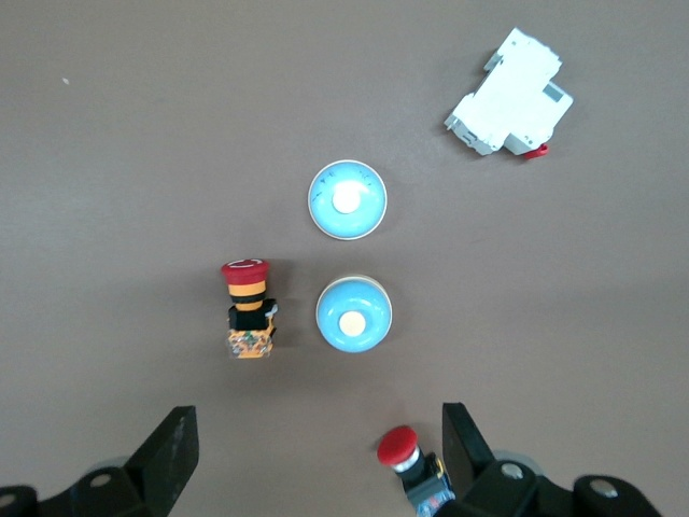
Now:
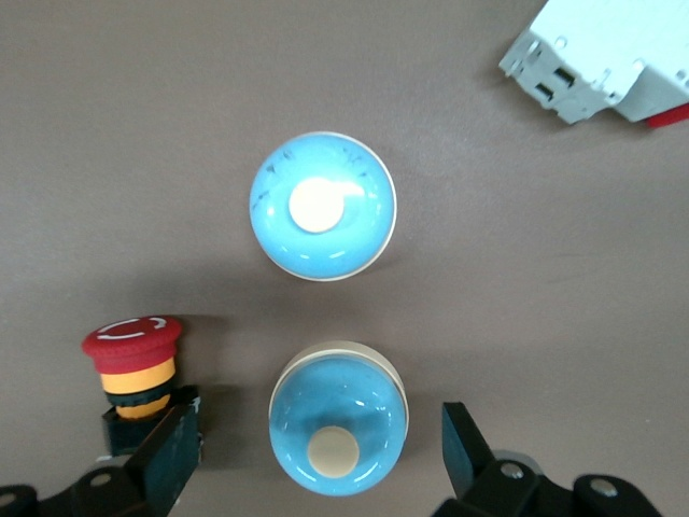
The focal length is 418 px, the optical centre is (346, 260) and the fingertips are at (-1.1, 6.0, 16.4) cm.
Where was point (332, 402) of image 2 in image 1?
[352, 301]
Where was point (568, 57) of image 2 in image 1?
[472, 127]
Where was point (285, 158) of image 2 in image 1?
[330, 175]
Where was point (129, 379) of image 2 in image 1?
[243, 288]
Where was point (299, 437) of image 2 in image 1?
[334, 317]
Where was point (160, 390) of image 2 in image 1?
[259, 296]
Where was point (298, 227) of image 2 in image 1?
[336, 210]
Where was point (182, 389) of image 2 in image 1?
[267, 300]
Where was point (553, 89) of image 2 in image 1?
[470, 139]
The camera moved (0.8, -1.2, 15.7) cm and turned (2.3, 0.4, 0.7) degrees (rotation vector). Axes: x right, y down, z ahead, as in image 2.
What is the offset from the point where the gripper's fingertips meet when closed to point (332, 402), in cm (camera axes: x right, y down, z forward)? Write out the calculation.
Match in image 1: (352, 301)
Lens distortion: small
With the camera's turn undone = (352, 301) rotated by (-2.3, -0.4, -0.7) degrees = (350, 318)
Disparity in y = 318 - 402 = -84 px
Pixels from centre = 318 - 260 = 58 px
Depth = (focal length * move down - pixels from centre * move ahead) / disparity = (418 * (-1.2) - 58 * 15.7) / (-84) = (-501.6 - 910.6) / (-84) = -1412.2 / (-84) = 16.8 cm
Right of the camera = (x - centre x) * depth / focal length = (332 - 346) * 16.8 / 418 = -0.6 cm
Down from the camera = (y - centre y) * depth / focal length = (402 - 260) * 16.8 / 418 = 5.7 cm
Offset = (right, down, depth) - fingertips = (-0.6, 5.7, 16.8) - (-1.1, 6.0, 16.4) = (0.5, -0.3, 0.4) cm
Between the fingers? yes
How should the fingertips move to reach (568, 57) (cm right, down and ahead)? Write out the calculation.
Match in image 1: (472, 127)
Lens distortion: small
With the camera's turn undone = (472, 127) rotated by (-2.3, -0.4, -0.7) degrees = (466, 144)
Disparity in x = 466 - 568 = -102 px
Pixels from centre = 466 - 346 = 120 px
Depth = (focal length * move right - pixels from centre * move ahead) / disparity = (418 * 0.8 - 120 * 15.7) / (-102) = (334.4 - 1884) / (-102) = -1549.6 / (-102) = 15.2 cm
Right of the camera ≈ 8.2 cm
Down from the camera ≈ -7.5 cm
Offset = (right, down, depth) - fingertips = (8.2, -7.5, 15.2) - (-1.1, 6.0, 16.4) = (9.3, -13.5, -1.2) cm
Between the fingers? no
